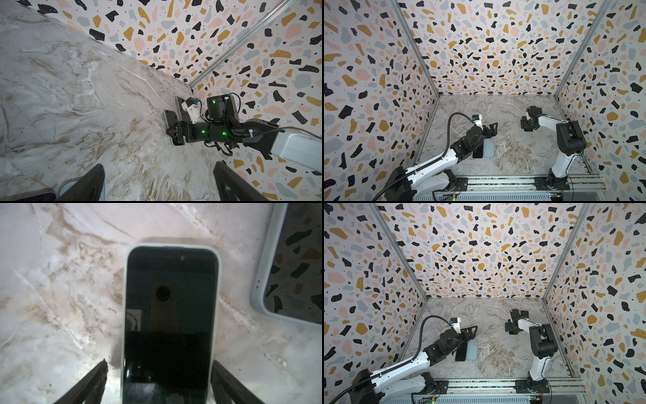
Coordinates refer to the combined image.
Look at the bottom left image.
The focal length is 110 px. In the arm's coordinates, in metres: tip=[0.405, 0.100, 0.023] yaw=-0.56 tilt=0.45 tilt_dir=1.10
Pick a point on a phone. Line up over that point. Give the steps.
Phone: at (171, 307)
Spot straight below the gripper: (157, 366)
Gap right in the picture ≈ 0.011 m
Gap up in the picture ≈ 0.046 m
Picture right, in the arm's axes = (cos(yaw), sin(yaw)) = (cos(-0.56), sin(-0.56)) = (0.847, -0.531)
Picture up, in the arm's axes = (-sin(yaw), cos(yaw)) = (0.531, 0.847)
Move = gap right × picture right + gap up × picture up = 0.011 × (0.847, -0.531) + 0.046 × (0.531, 0.847) = (0.034, 0.033) m
New position = tip + move = (0.405, 0.100) + (0.034, 0.033) = (0.439, 0.133) m
Length of the move = √(0.034² + 0.033²) = 0.047 m
Already lined up (within 0.02 m)? 0.047 ≥ 0.02, so no
